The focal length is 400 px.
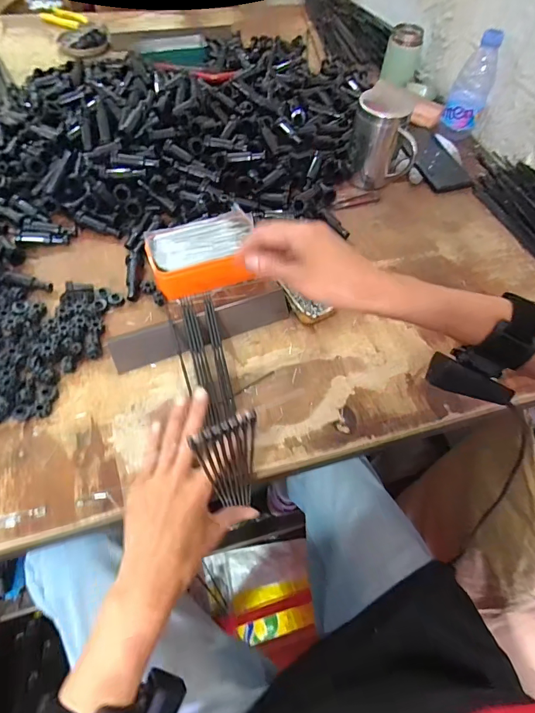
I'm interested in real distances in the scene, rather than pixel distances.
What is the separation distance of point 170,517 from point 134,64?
74.4cm

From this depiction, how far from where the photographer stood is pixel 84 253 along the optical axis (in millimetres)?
564

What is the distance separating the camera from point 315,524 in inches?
24.55

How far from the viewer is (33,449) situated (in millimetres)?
411

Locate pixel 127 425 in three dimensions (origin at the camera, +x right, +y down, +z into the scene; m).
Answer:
(-0.150, 0.074, 0.428)

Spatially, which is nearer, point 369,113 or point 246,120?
point 369,113

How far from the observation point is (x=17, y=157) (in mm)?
598

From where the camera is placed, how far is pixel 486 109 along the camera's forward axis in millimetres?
739

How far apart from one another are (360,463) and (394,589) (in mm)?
182

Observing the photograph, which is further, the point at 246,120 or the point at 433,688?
the point at 246,120

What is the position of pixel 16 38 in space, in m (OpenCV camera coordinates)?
(-0.562, -0.711, 0.897)

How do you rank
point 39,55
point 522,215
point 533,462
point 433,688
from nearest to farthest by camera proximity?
point 433,688 → point 533,462 → point 522,215 → point 39,55

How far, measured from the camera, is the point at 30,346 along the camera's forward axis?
460 mm

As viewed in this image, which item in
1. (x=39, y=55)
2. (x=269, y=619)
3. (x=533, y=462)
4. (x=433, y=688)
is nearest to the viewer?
(x=433, y=688)

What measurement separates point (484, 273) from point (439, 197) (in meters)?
0.168

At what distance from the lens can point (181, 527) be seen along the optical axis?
1.139 ft

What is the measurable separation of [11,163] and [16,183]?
0.091 feet

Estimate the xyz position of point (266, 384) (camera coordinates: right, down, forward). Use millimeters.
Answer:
(-2, 33, 469)

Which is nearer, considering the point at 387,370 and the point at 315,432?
the point at 315,432

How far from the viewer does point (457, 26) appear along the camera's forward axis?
30.00 inches

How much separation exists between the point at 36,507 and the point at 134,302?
26.0cm

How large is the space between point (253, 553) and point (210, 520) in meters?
0.788

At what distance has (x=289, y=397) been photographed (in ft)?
1.511
